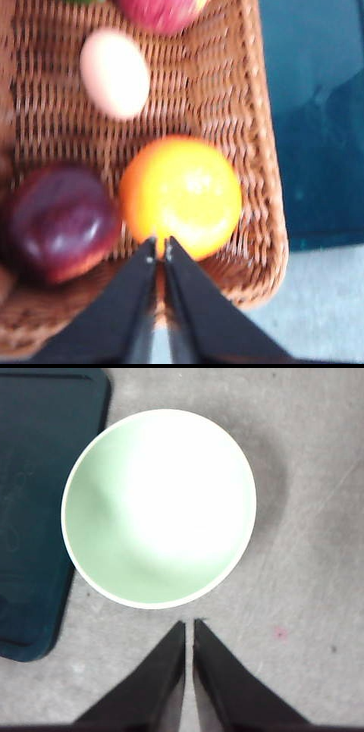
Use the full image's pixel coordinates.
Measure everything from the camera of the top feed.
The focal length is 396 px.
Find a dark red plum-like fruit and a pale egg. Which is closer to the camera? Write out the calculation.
Dark red plum-like fruit: pixel (56, 222), depth ≈ 20.0 cm
Pale egg: pixel (115, 73), depth ≈ 24.9 cm
Comparison: 20.0 < 24.9
Answer: dark red plum-like fruit
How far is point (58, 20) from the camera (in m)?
0.282
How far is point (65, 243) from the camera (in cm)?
20.2
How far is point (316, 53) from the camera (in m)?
0.387
